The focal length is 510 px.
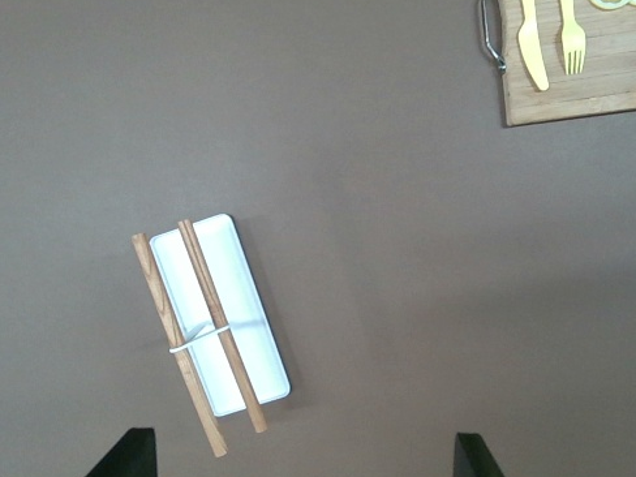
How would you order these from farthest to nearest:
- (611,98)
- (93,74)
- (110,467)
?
(93,74), (611,98), (110,467)

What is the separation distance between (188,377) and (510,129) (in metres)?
0.460

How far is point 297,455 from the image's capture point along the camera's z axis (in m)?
0.638

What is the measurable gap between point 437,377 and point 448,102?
1.106 ft

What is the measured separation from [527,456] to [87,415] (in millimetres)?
571

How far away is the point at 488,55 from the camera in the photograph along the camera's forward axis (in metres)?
0.597

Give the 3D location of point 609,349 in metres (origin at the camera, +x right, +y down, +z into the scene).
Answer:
(0.367, 0.140, 0.610)

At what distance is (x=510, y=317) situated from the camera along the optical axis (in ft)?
2.016

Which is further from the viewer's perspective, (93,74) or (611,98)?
(93,74)

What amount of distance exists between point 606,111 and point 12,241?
29.02 inches

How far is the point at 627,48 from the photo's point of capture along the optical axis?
0.578 m

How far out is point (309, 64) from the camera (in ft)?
1.999

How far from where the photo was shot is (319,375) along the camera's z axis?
2.068ft

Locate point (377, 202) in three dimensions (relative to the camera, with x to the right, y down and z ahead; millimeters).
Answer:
(72, -43, 615)

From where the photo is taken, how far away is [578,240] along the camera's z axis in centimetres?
60.5

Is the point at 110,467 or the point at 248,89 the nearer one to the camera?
the point at 110,467

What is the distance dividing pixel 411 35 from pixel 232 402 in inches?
19.51

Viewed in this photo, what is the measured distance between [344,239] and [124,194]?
0.275m

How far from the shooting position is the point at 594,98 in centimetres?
58.4

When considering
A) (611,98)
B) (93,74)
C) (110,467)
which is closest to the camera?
(110,467)

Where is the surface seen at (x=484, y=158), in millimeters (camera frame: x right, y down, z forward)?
(200, -96, 605)

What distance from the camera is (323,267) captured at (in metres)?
0.623

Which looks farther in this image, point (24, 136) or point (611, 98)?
point (24, 136)
